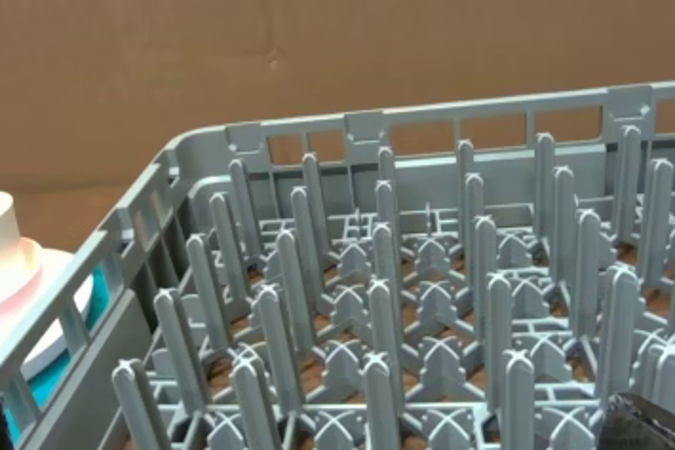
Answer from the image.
I'm aiming for the dish rack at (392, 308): left or right from here?
Answer:
Right.
How far ahead of the fingertips is the dish rack, measured along the gripper's pointing direction?
Answer:
~207 millimetres.
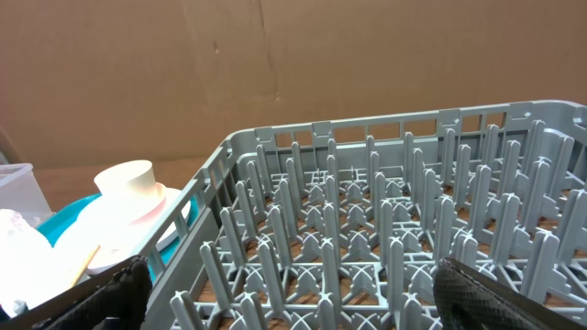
I'm aiming for the dish rack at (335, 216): left or right from here?
Answer:
Right.
How far ahead of the fingertips is the dish rack, measured along the gripper's pointing direction?
Answer:
~205 millimetres.
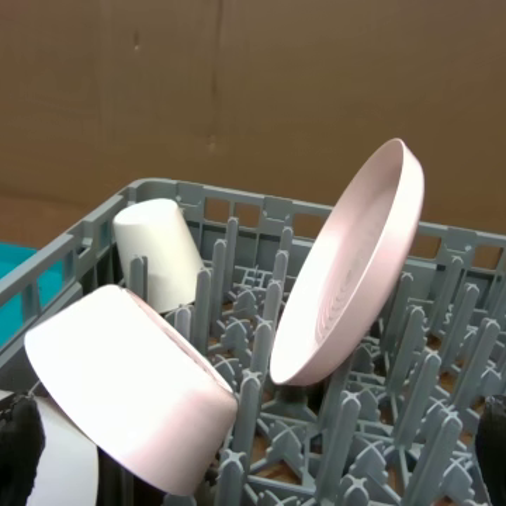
I'm aiming for the pink plate at (363, 243): left or right from here?
Answer:
Right.
How far ahead of the fingertips is the pink plate at (363, 243), measured along the gripper's pointing direction?
Answer:
~253 millimetres.
